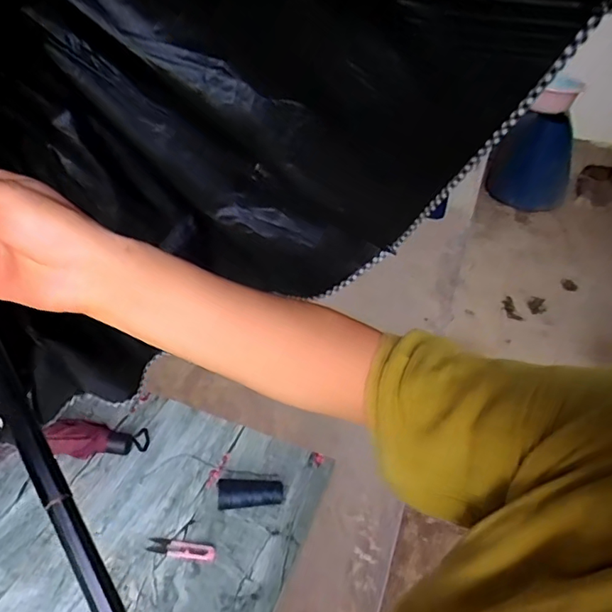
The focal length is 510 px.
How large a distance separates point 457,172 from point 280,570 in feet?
1.969

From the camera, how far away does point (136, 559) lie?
0.735 m

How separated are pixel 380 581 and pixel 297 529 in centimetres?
66.9

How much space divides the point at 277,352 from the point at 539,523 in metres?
0.192

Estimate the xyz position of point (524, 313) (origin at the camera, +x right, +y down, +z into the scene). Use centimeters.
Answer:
(106.6, 3.6, 248.1)

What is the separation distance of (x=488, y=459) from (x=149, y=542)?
0.628m

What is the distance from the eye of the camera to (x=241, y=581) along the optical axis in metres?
0.721

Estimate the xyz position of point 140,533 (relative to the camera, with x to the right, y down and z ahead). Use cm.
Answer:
(-24.9, 34.4, 76.8)

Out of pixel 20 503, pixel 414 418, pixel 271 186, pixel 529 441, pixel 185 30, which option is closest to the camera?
pixel 529 441

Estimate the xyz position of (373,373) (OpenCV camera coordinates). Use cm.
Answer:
(4.9, 4.9, 36.7)

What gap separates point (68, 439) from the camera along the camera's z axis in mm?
835

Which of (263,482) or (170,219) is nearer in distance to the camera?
(170,219)

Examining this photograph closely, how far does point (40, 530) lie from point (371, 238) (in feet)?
2.127

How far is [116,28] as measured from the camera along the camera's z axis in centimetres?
41.5

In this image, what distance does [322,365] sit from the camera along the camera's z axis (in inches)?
14.94

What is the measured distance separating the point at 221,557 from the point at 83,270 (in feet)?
1.968

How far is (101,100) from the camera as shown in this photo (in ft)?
1.586

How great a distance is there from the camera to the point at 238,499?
796mm

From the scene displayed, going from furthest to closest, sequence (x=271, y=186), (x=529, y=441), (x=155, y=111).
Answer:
(x=271, y=186) → (x=155, y=111) → (x=529, y=441)

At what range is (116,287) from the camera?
304mm

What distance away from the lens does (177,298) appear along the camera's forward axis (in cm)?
32.4

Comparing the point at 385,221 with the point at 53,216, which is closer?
the point at 53,216

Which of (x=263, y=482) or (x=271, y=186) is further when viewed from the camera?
(x=263, y=482)
